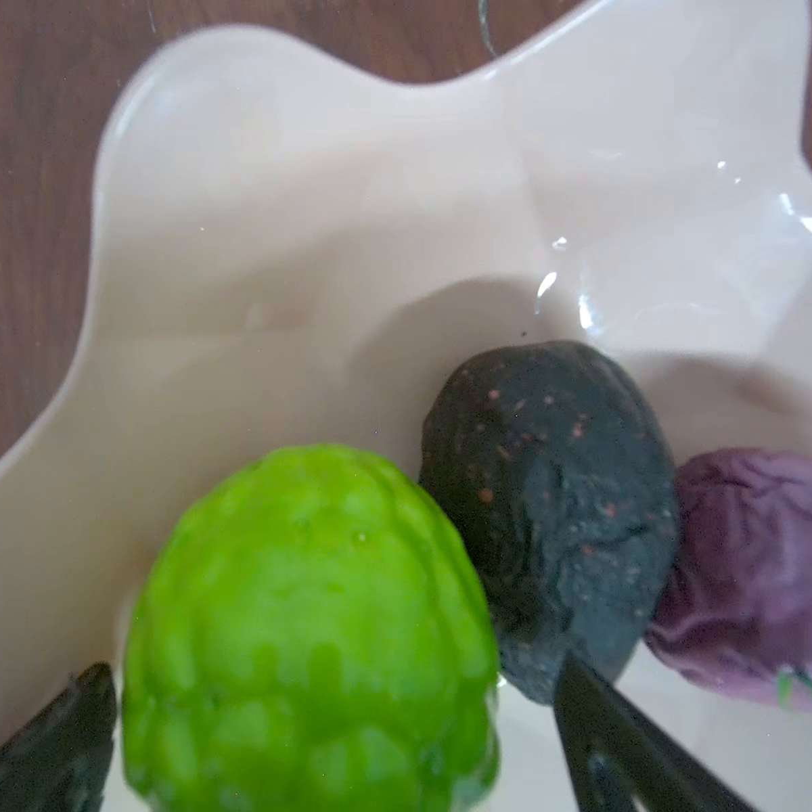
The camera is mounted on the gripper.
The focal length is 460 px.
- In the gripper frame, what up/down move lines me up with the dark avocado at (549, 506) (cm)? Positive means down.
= -2.7
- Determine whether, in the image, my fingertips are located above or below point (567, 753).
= Above.
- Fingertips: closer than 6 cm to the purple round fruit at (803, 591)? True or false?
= False.
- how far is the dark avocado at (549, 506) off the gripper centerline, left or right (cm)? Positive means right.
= 4.7
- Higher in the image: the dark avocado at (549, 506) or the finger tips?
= The dark avocado at (549, 506).
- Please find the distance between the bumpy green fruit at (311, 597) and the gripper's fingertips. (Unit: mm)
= 28
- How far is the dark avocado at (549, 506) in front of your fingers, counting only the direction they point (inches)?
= 0.7
